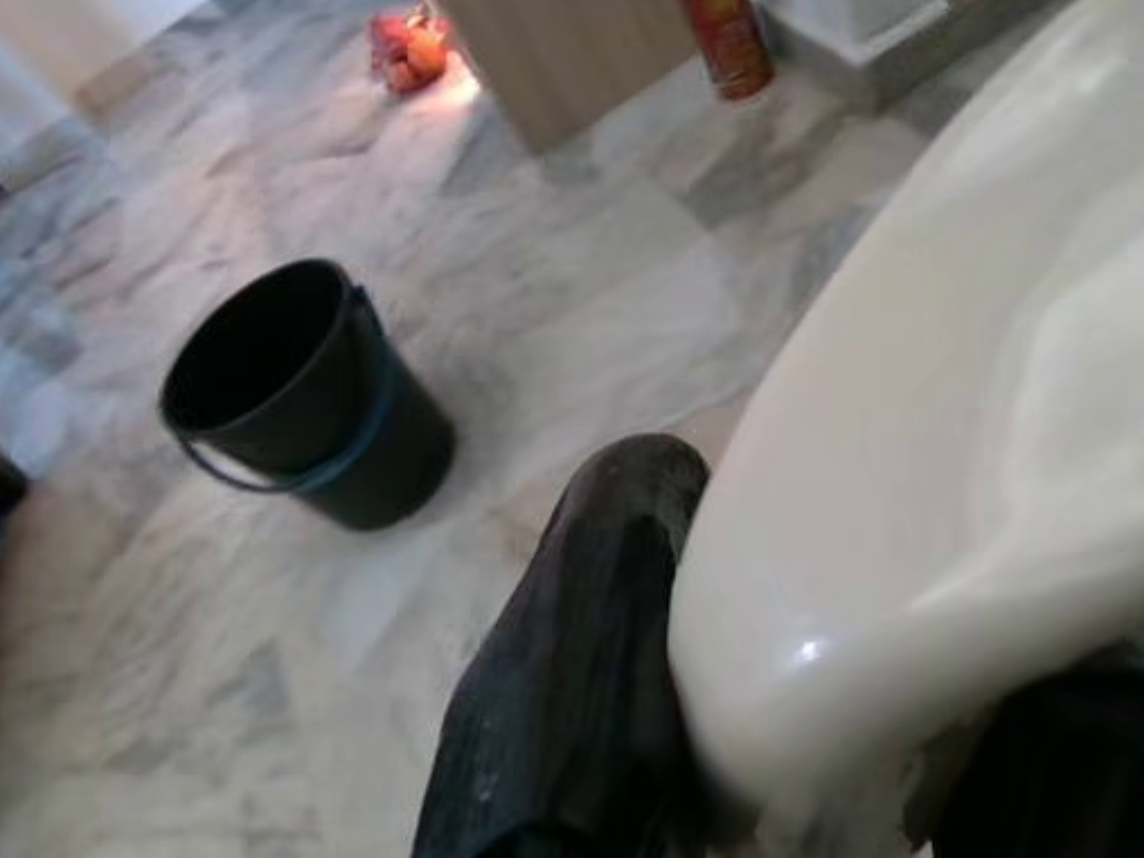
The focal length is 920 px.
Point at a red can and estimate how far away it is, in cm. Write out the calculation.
Position in the image: (728, 43)
Endpoints: (699, 41), (756, 19)
Size in the image = sqrt((756 - 699)^2 + (41 - 19)^2) = 61 px
Actual size ≈ 9.0 cm
Distance = focal length * actual size / size in the image = 920 * 9.0 / 61 = 135.7 cm
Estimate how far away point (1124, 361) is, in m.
0.066
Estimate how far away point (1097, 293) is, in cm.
6.7
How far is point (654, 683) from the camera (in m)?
0.065
